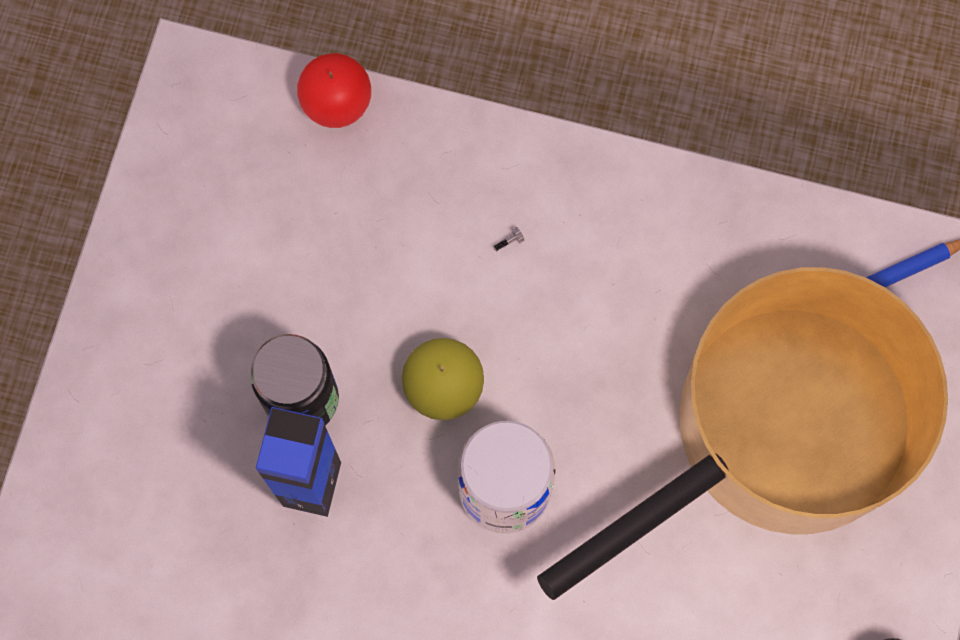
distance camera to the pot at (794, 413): 151 centimetres
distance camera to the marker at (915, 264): 153 centimetres
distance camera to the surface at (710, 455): 139 centimetres
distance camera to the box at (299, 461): 131 centimetres
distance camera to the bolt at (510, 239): 154 centimetres
